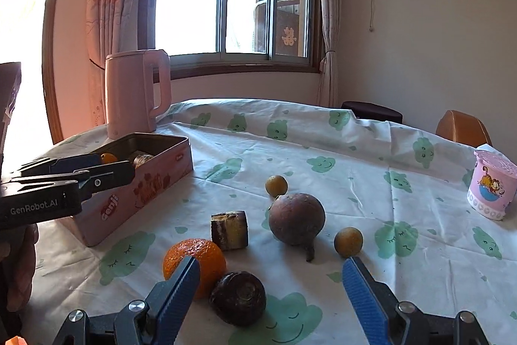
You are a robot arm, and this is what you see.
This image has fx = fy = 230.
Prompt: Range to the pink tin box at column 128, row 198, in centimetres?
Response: Roughly 22.4 cm

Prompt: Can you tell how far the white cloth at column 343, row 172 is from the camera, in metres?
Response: Roughly 0.333 m

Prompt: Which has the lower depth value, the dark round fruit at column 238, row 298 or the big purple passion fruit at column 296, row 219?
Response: The dark round fruit

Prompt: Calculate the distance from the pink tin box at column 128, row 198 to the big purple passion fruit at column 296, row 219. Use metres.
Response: Roughly 0.184 m

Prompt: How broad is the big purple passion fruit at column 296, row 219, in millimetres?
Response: Roughly 46 mm

